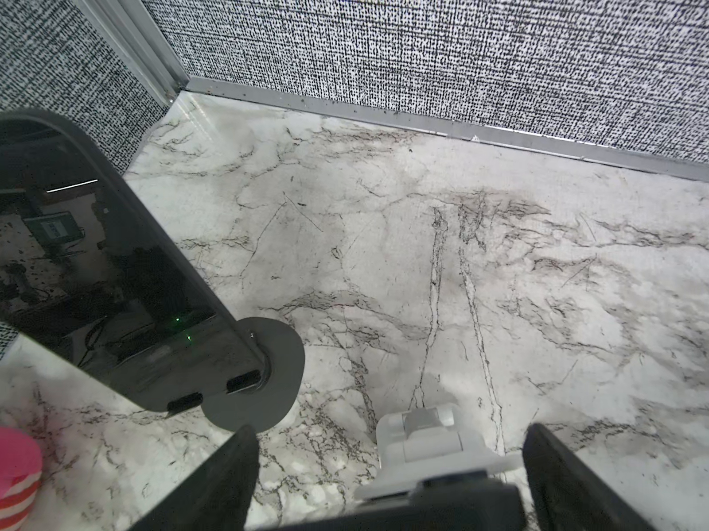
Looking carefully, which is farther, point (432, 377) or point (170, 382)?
point (432, 377)

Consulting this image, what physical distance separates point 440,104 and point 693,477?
371 mm

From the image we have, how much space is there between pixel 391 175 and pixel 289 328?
0.553 ft

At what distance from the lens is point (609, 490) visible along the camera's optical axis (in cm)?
5.4

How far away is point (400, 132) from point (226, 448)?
1.015 ft

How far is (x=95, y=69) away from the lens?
379mm

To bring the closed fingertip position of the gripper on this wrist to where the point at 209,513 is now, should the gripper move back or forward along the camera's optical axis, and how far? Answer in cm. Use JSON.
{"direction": "back", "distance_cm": 1.9}

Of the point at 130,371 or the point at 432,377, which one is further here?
the point at 432,377

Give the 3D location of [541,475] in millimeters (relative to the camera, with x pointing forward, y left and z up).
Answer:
(65, -45, -47)

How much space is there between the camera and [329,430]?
224 mm

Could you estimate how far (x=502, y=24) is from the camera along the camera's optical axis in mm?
255

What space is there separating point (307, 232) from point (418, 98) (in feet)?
0.65

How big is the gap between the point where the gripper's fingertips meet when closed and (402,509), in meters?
0.04

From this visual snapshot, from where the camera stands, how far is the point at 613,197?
25.4 cm

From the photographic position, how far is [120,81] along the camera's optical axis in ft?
1.33

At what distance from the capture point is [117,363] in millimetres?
162

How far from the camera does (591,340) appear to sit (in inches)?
8.43

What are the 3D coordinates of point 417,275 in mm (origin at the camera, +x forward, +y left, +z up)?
(257, -57, -9)

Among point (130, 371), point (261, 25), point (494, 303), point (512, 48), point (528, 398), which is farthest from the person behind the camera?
point (261, 25)

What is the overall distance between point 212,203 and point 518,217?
300mm

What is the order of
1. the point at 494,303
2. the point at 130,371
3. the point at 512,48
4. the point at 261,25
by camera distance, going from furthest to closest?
the point at 261,25
the point at 512,48
the point at 494,303
the point at 130,371

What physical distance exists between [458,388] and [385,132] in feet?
0.82

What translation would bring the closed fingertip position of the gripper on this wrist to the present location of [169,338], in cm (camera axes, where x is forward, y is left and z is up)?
(6.7, 10.1, 1.9)

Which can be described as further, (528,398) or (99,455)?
(99,455)

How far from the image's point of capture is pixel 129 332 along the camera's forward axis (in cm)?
15.2

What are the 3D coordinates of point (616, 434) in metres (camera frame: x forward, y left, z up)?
(0.189, -0.188, -0.113)

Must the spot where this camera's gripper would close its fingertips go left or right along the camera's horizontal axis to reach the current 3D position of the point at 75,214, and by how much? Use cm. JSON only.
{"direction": "left", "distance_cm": 10.7}
